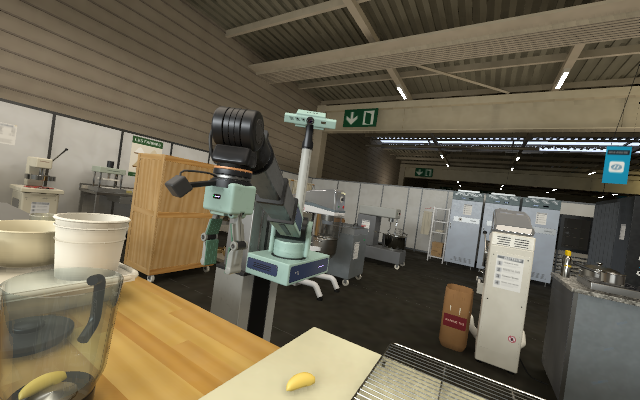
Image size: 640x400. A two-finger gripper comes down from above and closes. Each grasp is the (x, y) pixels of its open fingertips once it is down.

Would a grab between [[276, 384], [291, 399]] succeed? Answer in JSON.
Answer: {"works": false, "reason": "misses"}

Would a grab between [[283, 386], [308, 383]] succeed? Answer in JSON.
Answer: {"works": false, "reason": "finger_hits_object"}

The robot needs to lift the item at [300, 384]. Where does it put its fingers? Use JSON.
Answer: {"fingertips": [[281, 391], [316, 377]]}

